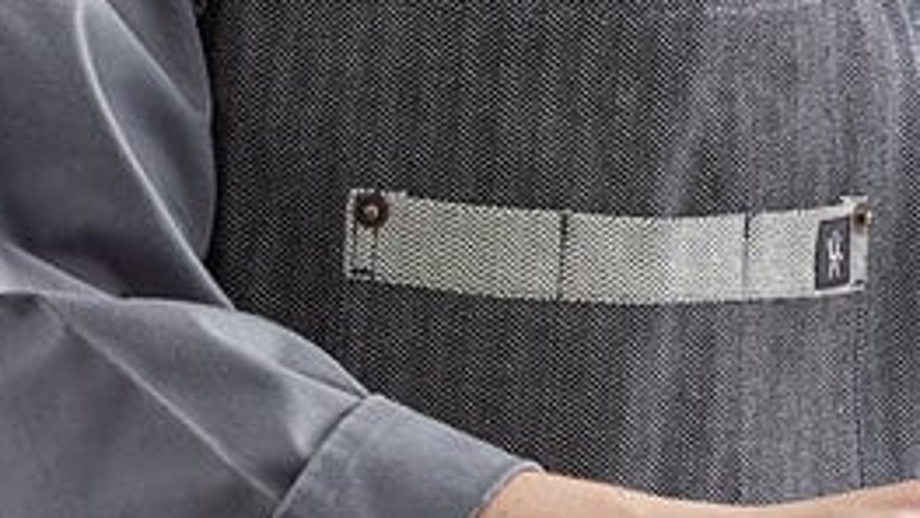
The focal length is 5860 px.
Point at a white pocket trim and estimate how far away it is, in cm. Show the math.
Position in the image: (606, 253)
Opposite edges: (348, 246), (865, 260)
Apparent size = sqrt((865 - 348)^2 + (260 - 246)^2) = 517 px
Physical size ≈ 22.6 cm
Distance = focal length * physical size / apparent size = 5860 * 22.6 / 517 = 256.2 cm
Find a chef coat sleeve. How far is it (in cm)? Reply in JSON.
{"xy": [96, 302], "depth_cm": 226.0}
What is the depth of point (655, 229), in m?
2.562
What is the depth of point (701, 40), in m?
2.560
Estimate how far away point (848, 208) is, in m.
2.612
